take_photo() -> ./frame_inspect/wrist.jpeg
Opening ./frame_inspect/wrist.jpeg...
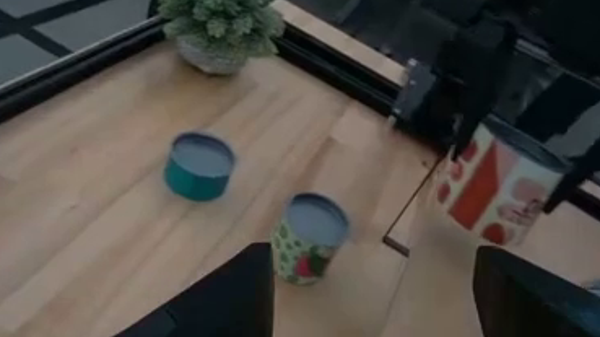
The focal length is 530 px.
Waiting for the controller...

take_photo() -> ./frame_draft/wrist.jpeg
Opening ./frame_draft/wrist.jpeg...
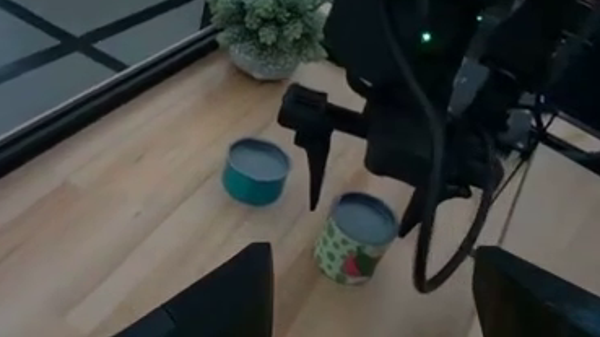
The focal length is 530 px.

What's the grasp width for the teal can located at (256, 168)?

6.0cm.

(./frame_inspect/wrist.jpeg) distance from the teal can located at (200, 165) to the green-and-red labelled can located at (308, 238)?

13.5cm.

